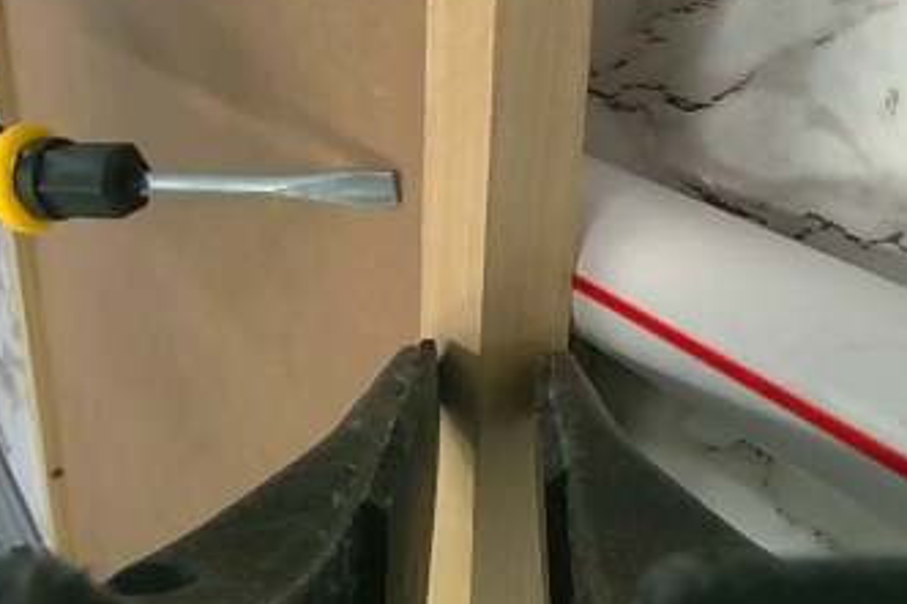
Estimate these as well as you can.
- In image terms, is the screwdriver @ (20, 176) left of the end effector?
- Yes
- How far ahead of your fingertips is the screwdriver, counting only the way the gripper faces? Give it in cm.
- About 4.4 cm
